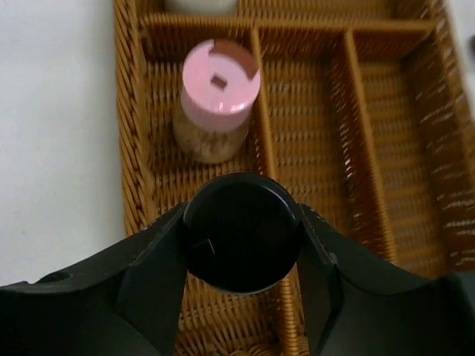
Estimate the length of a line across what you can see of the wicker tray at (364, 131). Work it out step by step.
Physical size ≈ 29.1 cm
Edge pixels: (118, 112), (469, 112)
Apparent size = 469 - 118 = 351 px
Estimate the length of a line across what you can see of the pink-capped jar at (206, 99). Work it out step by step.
Physical size ≈ 4.3 cm
Edge pixels: (181, 94), (251, 109)
Apparent size = √((251 - 181)² + (109 - 94)²) = 72 px
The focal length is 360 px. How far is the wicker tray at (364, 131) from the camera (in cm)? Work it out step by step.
Depth = focal length × physical size / apparent size = 360 × 29.1 / 351 = 29.8 cm
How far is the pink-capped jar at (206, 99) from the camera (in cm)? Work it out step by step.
Depth = focal length × physical size / apparent size = 360 × 4.3 / 72 = 21.5 cm
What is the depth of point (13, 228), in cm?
27.5
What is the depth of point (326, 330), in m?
0.08
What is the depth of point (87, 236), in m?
0.28
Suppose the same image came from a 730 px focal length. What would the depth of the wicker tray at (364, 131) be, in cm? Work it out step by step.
Depth = focal length × physical size / apparent size = 730 × 29.1 / 351 = 60.5 cm
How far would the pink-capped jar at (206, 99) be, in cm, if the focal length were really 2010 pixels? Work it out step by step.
Depth = focal length × physical size / apparent size = 2010 × 4.3 / 72 = 120.0 cm
